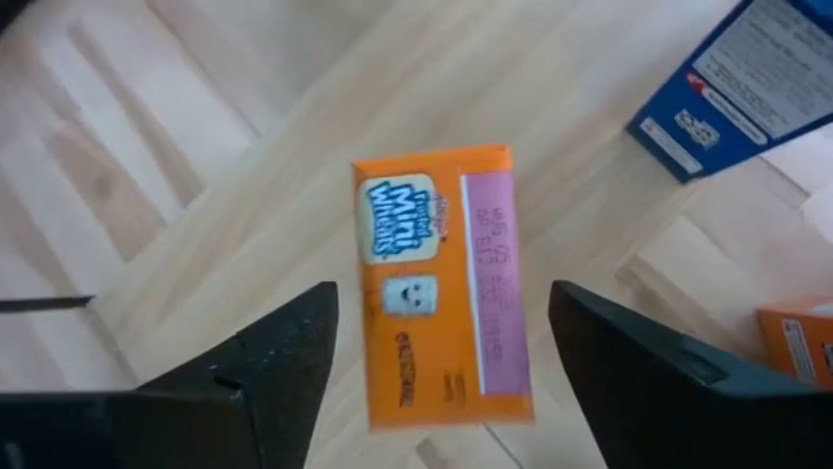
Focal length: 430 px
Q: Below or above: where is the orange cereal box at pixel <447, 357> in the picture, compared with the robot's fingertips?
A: The orange cereal box at pixel <447, 357> appears below the robot's fingertips in the picture.
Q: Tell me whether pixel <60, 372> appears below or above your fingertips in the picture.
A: In the picture, pixel <60, 372> is below the fingertips.
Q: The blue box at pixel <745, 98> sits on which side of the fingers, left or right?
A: That's right.
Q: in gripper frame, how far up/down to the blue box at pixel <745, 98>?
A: It's 4.8 cm up.
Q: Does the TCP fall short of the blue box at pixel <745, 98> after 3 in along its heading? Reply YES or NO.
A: NO
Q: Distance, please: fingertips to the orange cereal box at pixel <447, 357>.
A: 1.3 cm in a straight line.
